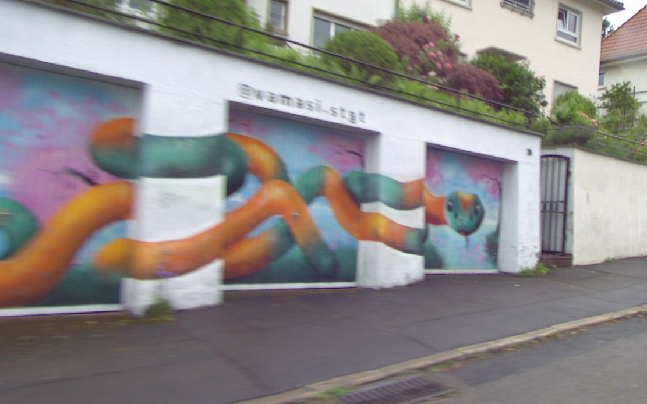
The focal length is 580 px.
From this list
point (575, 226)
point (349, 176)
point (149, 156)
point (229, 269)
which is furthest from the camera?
point (575, 226)

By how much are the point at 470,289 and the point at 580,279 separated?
260cm

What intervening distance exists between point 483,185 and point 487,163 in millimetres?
378

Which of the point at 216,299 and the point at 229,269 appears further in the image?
the point at 229,269

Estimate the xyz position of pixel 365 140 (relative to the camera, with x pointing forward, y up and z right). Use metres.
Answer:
(8.45, 0.87, 0.62)

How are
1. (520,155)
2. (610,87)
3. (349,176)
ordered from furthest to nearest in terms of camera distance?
(610,87), (520,155), (349,176)

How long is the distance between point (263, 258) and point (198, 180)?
4.71ft

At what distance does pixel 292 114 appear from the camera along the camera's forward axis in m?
7.59

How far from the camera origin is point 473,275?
30.3ft

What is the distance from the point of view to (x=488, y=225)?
33.1 ft

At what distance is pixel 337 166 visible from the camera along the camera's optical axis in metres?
8.17

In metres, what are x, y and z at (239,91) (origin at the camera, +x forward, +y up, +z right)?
(6.91, 1.24, -0.95)

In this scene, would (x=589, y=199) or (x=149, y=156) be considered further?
(x=589, y=199)

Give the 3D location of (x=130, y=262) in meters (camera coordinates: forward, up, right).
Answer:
(6.62, -0.65, -2.10)

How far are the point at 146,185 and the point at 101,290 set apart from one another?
1.18 metres

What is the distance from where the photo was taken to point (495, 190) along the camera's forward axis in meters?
10.2

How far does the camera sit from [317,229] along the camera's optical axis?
26.3 ft

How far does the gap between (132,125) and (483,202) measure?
6.01 m

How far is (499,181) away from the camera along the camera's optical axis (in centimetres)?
1019

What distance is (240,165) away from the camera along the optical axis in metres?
7.31

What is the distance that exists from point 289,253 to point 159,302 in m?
2.00

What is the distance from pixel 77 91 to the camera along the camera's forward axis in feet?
20.7

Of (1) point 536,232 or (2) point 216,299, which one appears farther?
(1) point 536,232
